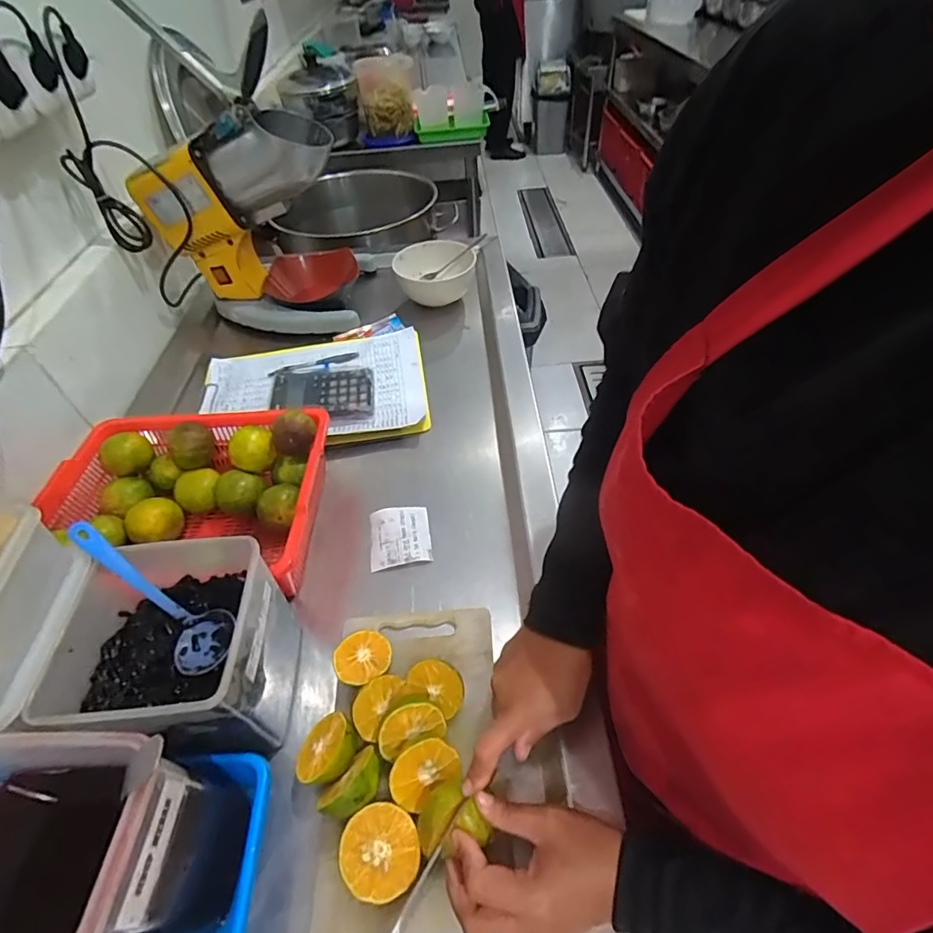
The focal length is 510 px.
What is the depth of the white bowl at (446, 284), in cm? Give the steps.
Opposite edges: (391, 266), (475, 266)
Physical size ≈ 14.9 cm
Apparent size = 475 − 391 = 84 px
Depth = focal length × physical size / apparent size = 510 × 14.9 / 84 = 90.5 cm
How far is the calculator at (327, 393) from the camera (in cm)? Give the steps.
Opposite edges: (271, 392), (374, 393)
Physical size ≈ 14.6 cm
Apparent size = √((374 − 271)² + (393 − 392)²) = 103 px
Depth = focal length × physical size / apparent size = 510 × 14.6 / 103 = 72.3 cm
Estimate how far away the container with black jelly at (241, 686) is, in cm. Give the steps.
Opposite edges: (24, 709), (294, 709)
Physical size ≈ 22.7 cm
Apparent size = 294 − 24 = 270 px
Depth = focal length × physical size / apparent size = 510 × 22.7 / 270 = 42.9 cm
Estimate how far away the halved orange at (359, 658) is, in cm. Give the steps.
Opposite edges: (333, 658), (392, 658)
Physical size ≈ 5.5 cm
Apparent size = 392 − 333 = 59 px
Depth = focal length × physical size / apparent size = 510 × 5.5 / 59 = 47.5 cm
